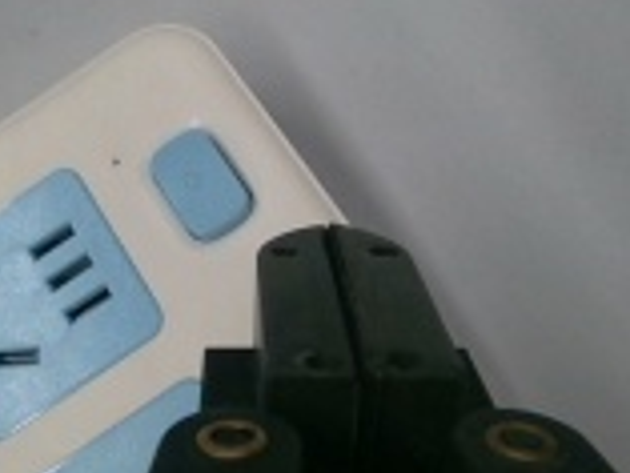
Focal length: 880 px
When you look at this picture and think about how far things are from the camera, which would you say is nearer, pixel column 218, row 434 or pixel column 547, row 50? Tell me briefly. The nearer one is pixel column 218, row 434.
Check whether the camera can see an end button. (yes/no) yes
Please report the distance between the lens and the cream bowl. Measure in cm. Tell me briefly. There isn't a cream bowl in this view.
